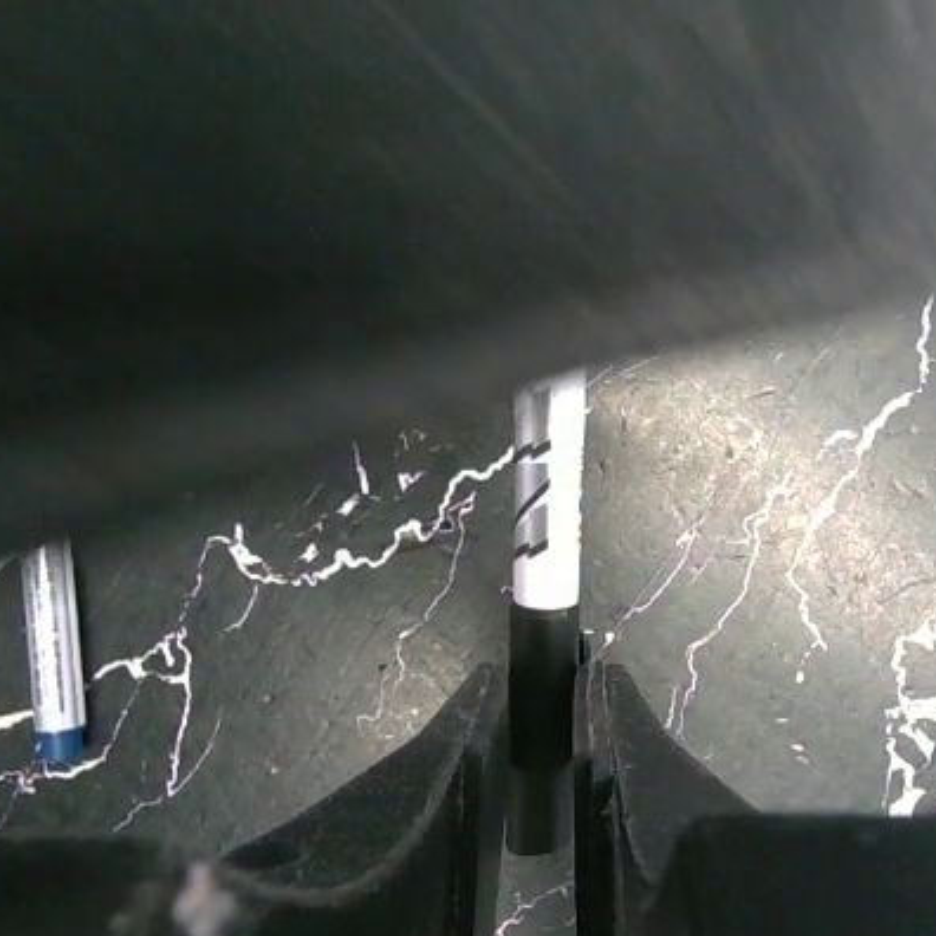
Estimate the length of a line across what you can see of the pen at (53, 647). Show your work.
Physical size ~ 5.2 cm
Edge pixels: (46, 546), (63, 763)
Size in pixels = sqrt((63 - 46)**2 + (763 - 546)**2) = 218 px
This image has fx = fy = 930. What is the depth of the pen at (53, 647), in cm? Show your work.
Depth = focal length * physical size / size in pixels = 930 * 5.2 / 218 = 22.2 cm
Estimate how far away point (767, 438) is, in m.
0.22
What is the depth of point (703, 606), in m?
0.23
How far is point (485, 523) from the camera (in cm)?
22.2
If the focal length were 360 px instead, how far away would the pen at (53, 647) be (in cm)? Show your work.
Depth = focal length * physical size / size in pixels = 360 * 5.2 / 218 = 8.6 cm
